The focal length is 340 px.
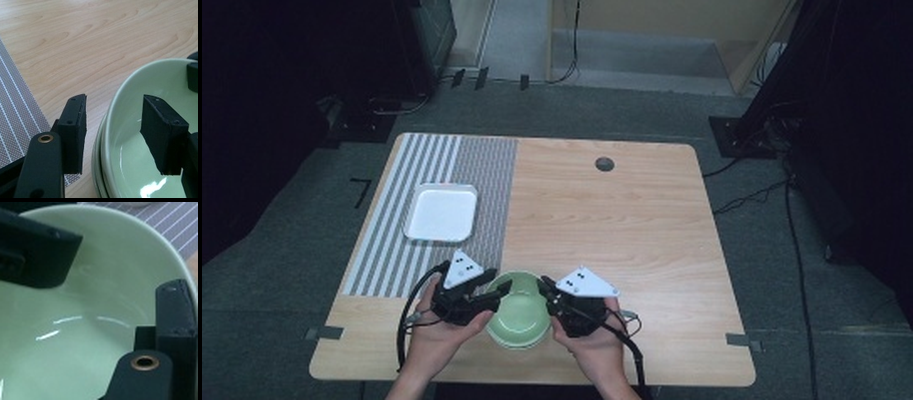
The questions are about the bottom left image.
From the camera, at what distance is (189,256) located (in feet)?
0.873

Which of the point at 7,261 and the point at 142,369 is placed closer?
the point at 142,369

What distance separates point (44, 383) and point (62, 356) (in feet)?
0.046

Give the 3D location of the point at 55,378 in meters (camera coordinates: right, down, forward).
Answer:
(-0.018, 0.035, 0.163)

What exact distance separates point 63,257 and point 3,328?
7.1 cm

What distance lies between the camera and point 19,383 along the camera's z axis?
0.536 feet

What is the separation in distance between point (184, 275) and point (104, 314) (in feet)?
0.230

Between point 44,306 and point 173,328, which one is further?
point 44,306

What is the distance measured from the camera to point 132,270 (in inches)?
5.30

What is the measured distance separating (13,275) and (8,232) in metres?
0.013

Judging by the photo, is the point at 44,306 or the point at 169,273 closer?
the point at 169,273

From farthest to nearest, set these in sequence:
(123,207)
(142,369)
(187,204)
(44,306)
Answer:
1. (123,207)
2. (187,204)
3. (44,306)
4. (142,369)

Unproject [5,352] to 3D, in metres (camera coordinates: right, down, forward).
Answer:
(-0.041, 0.023, 0.166)

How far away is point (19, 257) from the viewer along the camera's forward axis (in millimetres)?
99

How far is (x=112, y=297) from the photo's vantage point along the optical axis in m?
0.154

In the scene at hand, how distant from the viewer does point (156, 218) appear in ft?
1.009

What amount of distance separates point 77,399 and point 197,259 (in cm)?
15.9

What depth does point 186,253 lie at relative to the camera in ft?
0.885

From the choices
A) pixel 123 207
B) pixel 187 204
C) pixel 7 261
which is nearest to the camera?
pixel 7 261

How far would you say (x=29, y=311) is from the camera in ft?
0.541

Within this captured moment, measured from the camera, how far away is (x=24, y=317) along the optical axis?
0.543ft

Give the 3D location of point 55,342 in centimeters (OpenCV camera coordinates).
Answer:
(-1.9, 1.9, 16.9)
